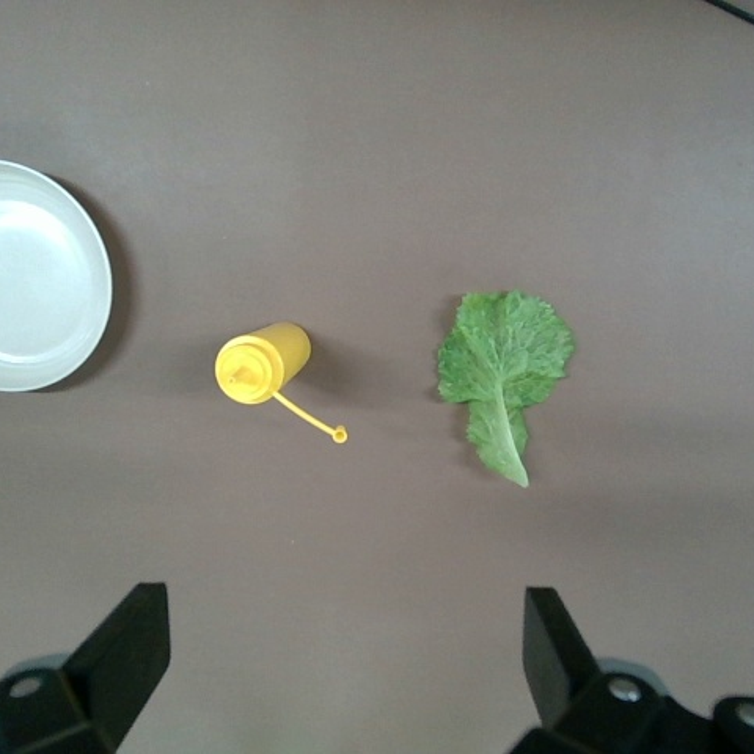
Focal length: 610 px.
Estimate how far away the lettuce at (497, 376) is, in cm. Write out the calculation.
Actual size ~ 14.2 cm
Opposite edges: (473, 446), (525, 295)
Apparent size = sqrt((525 - 473)**2 + (446 - 295)**2) = 160 px
Distance = focal length * actual size / apparent size = 610 * 14.2 / 160 = 54.1 cm
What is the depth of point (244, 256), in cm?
54.2
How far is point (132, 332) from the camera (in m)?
0.556
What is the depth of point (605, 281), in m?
0.541
